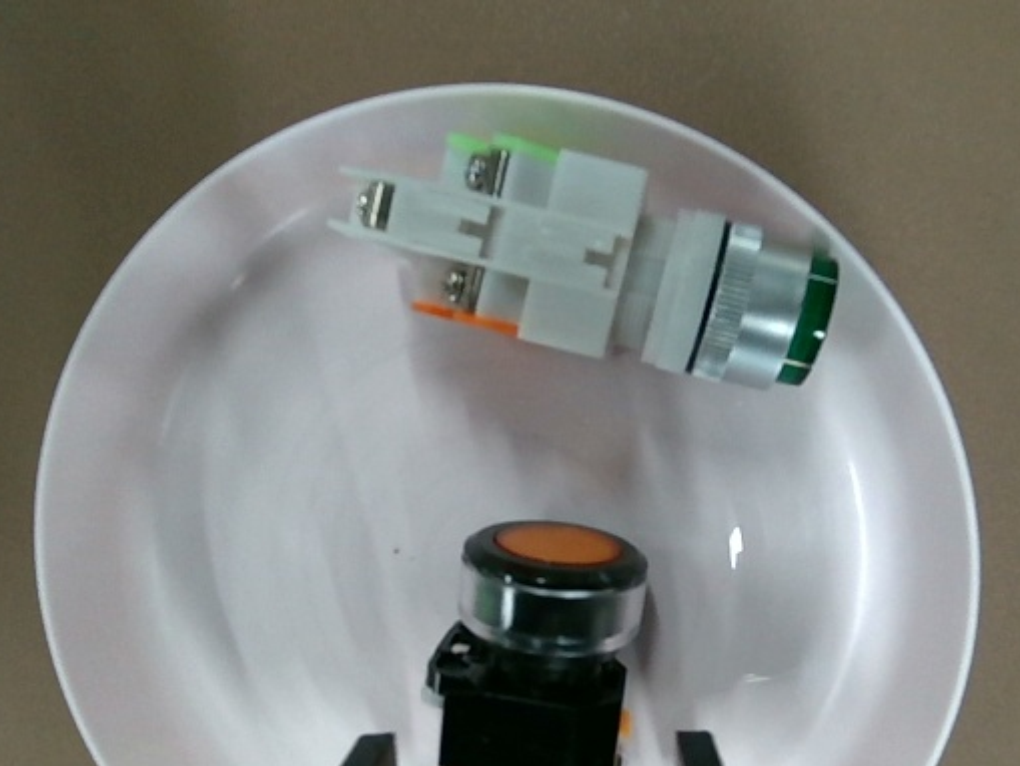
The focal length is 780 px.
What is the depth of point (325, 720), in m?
0.176
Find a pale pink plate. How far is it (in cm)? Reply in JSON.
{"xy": [161, 502], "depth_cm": 16.9}
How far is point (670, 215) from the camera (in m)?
0.137
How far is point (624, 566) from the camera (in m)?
0.144
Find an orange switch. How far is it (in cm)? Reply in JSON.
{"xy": [542, 672], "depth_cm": 14.1}
